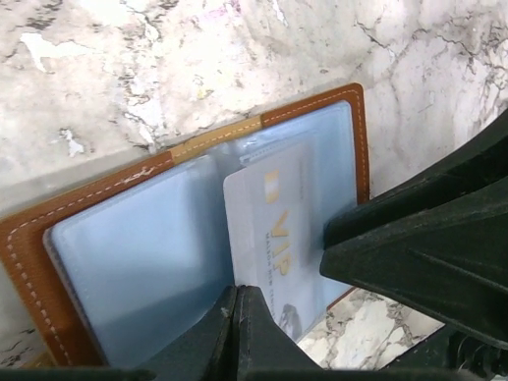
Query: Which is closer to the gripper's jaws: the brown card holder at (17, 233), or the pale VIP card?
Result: The pale VIP card
